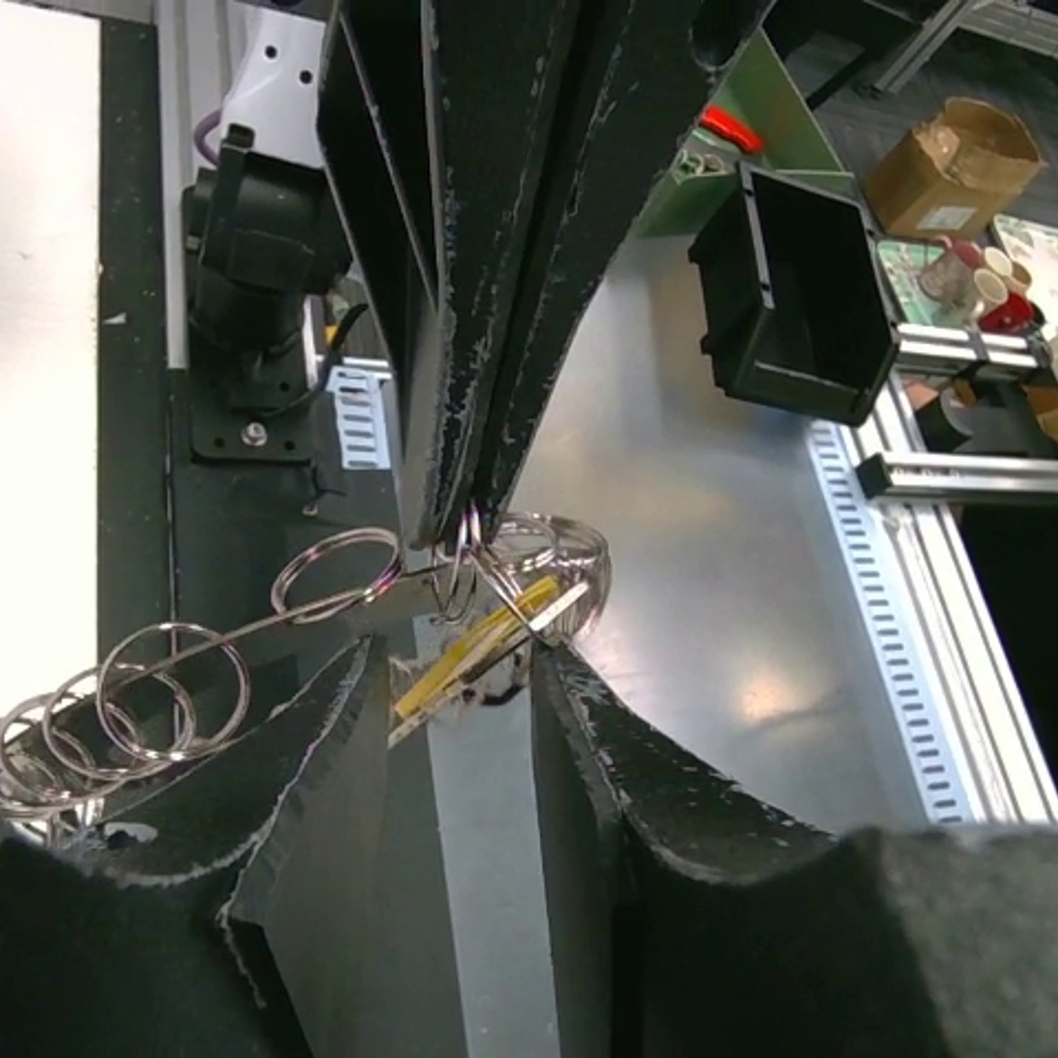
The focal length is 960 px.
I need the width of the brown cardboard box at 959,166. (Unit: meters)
Close to 0.40 m.
